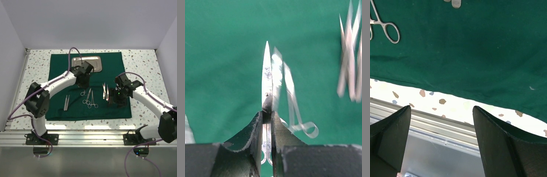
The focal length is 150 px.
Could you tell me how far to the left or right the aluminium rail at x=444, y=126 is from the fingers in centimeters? 0.3 right
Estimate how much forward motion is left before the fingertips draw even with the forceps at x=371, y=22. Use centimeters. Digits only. 11.9
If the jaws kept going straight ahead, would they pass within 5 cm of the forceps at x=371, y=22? no
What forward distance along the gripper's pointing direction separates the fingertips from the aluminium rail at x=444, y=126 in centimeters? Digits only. 6.0
